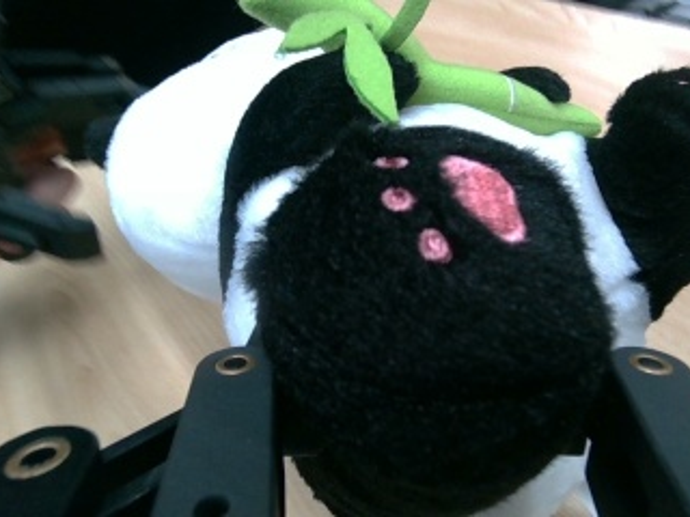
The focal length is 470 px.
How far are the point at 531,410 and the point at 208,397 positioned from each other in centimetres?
4.4

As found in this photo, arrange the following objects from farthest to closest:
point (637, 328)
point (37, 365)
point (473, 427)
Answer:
point (37, 365)
point (637, 328)
point (473, 427)

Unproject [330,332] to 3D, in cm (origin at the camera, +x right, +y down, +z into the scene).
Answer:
(-0.2, 1.1, 6.8)

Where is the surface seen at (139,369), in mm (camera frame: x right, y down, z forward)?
(-122, 66, 287)

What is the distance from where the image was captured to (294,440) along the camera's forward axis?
0.072m

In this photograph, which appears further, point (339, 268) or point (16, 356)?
point (16, 356)

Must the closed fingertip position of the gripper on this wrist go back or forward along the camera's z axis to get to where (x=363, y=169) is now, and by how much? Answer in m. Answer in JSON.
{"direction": "back", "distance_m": 0.033}

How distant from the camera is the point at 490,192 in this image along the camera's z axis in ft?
0.238

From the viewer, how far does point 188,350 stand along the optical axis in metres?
0.284

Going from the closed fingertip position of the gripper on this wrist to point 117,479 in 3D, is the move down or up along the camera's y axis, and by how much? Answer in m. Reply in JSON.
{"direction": "down", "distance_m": 0.023}

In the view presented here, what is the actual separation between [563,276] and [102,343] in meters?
0.310

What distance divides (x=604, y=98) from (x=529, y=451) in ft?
1.062

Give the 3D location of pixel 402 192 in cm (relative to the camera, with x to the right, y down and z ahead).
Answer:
(0.9, -1.0, 7.4)

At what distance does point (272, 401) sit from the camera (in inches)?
2.55

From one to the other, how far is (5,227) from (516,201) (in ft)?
0.686

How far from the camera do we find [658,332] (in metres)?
0.209

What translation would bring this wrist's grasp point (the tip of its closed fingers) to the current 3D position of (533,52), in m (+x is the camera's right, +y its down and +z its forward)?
(0.135, -0.172, 0.253)

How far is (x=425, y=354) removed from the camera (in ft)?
0.203

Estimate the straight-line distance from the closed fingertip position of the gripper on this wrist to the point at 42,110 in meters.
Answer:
0.225

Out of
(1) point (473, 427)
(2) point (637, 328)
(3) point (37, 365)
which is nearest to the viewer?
(1) point (473, 427)

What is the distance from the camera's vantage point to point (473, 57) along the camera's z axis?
1.264 feet

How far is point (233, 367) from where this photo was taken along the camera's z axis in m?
0.075

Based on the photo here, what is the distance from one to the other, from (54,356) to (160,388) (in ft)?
0.303

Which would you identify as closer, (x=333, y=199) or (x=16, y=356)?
(x=333, y=199)

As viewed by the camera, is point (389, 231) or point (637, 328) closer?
point (389, 231)

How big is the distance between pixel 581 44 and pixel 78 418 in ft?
1.424

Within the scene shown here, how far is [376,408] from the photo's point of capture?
6.3 centimetres
